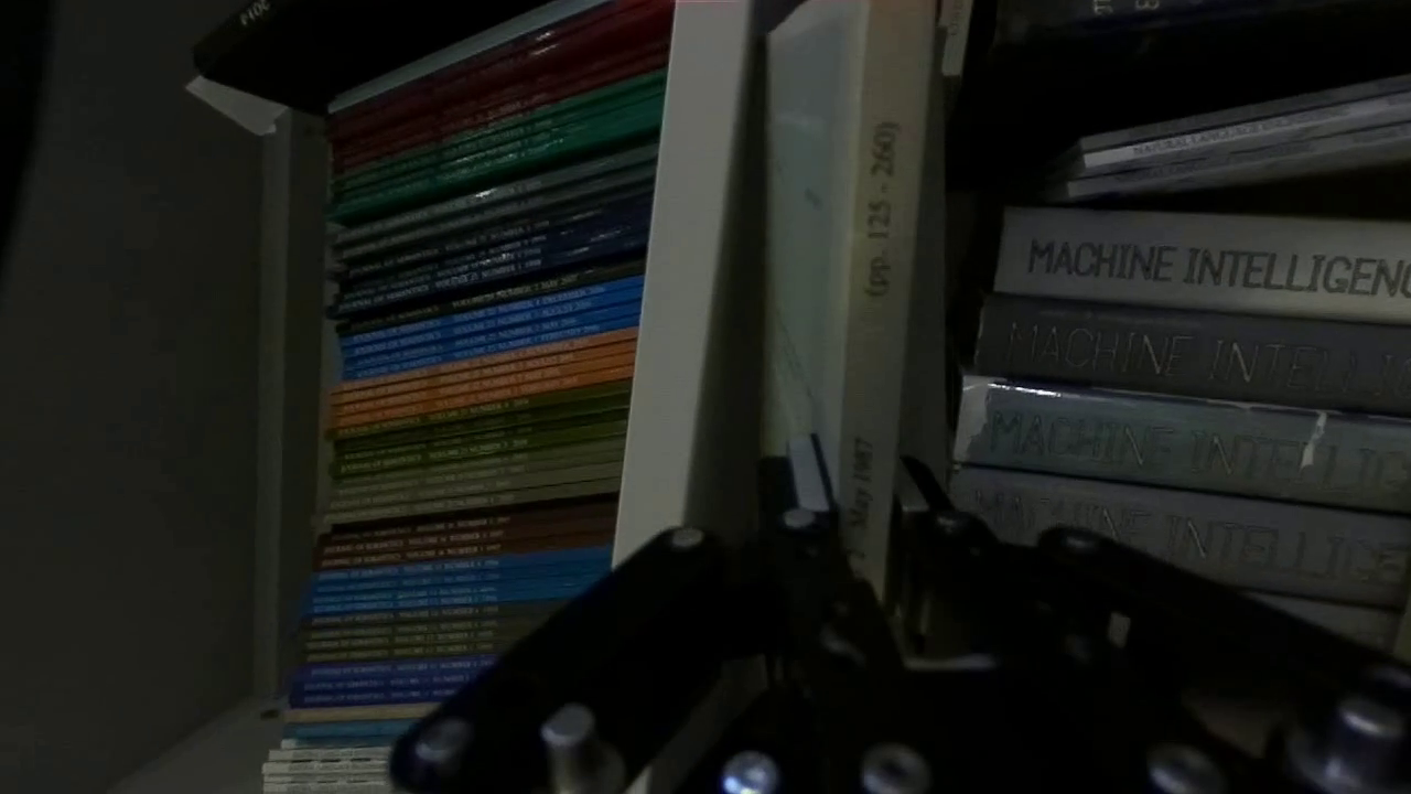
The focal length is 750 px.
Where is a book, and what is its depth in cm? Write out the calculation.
Location: (1183, 260)
Endpoints: (1201, 308), (1207, 214)
Size in pixels = √((1207 − 1201)² + (308 − 214)²) = 94 px
Real size ≈ 4.1 cm
Depth = focal length × real size ÷ size in pixels = 750 × 4.1 ÷ 94 = 32.7 cm
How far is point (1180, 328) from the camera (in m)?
0.335
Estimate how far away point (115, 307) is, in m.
0.491
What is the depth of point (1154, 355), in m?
0.340
